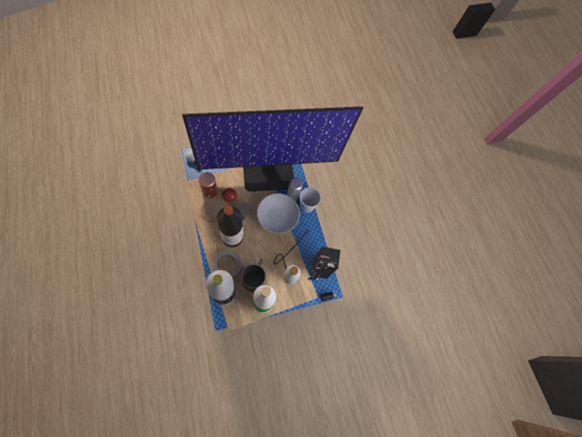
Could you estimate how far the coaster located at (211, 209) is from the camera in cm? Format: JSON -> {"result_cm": 148}
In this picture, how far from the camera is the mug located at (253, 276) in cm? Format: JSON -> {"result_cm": 141}
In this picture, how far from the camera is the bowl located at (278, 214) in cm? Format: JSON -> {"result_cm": 151}
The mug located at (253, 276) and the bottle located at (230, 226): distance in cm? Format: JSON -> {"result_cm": 29}
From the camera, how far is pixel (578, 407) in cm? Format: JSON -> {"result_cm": 178}
